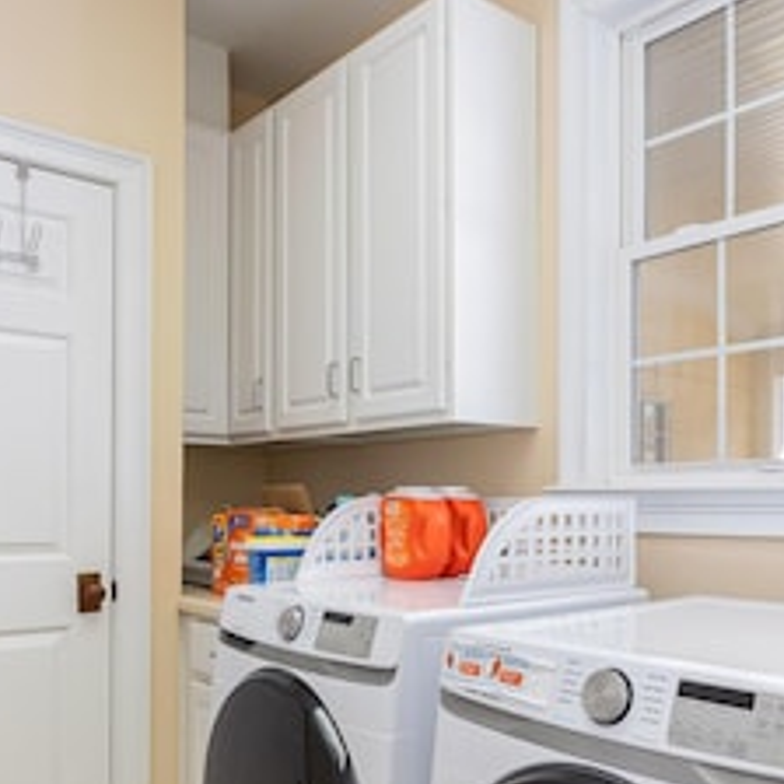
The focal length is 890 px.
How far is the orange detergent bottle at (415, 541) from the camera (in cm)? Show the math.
Endpoints: (415, 490), (415, 581)
True size ≈ 21.6 cm
Size in the image = 581 − 490 = 91 px
Depth = focal length × true size ÷ size in the image = 890 × 21.6 ÷ 91 = 211.3 cm
